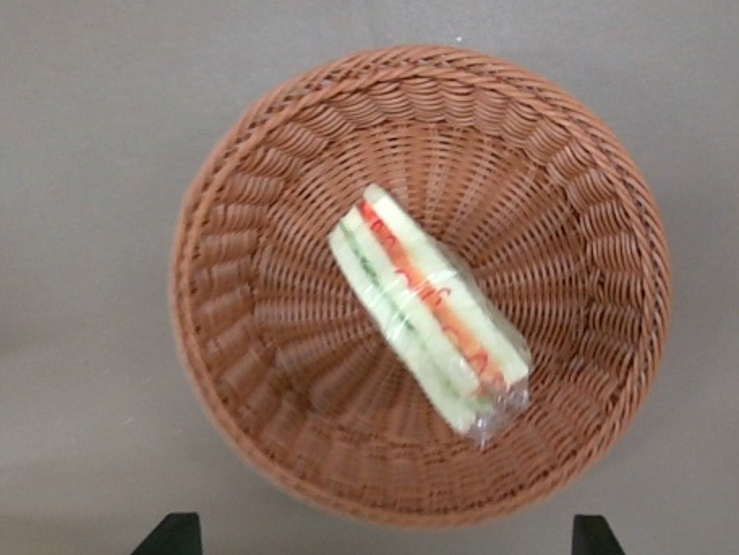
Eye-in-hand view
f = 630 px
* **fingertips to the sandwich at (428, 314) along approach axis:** 0.169 meters
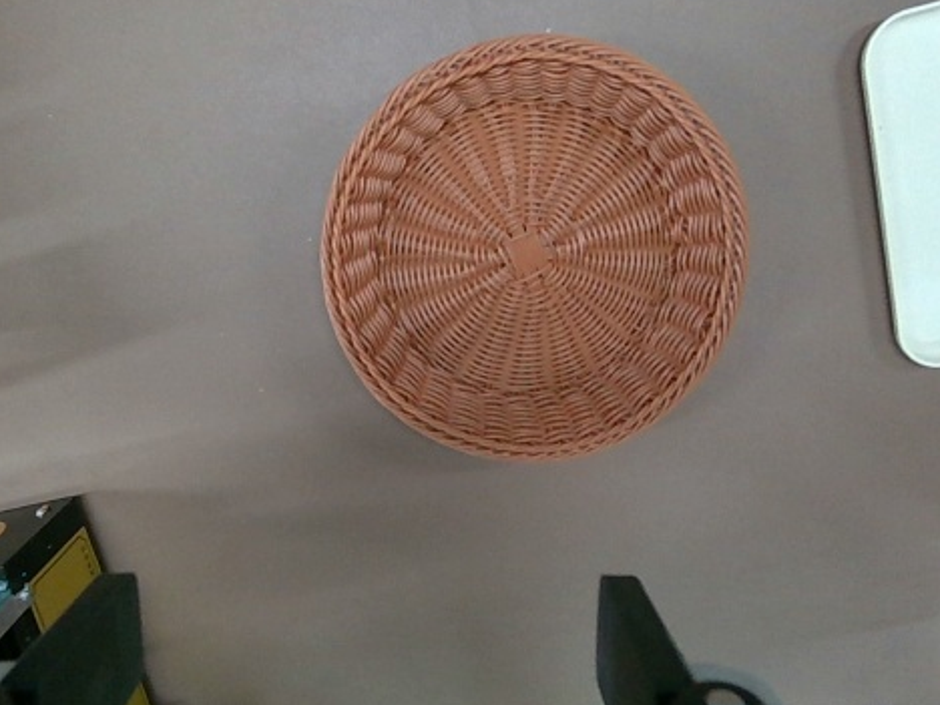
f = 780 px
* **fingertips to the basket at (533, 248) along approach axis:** 0.424 meters
